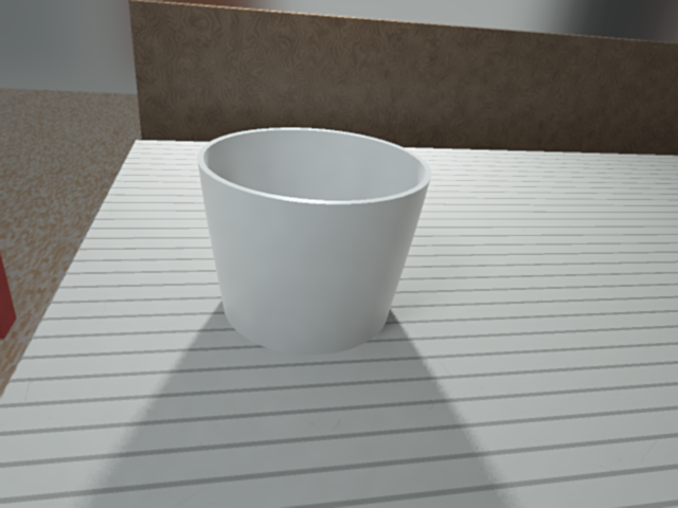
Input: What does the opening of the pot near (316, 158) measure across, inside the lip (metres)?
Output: 0.14
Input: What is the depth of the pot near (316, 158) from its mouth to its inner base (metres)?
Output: 0.10
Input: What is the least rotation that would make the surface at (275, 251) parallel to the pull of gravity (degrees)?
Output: 7
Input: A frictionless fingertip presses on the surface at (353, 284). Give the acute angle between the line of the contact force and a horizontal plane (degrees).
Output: 8
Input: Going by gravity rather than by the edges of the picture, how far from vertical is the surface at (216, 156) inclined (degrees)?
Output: 5
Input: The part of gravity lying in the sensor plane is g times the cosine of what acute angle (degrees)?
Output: 28
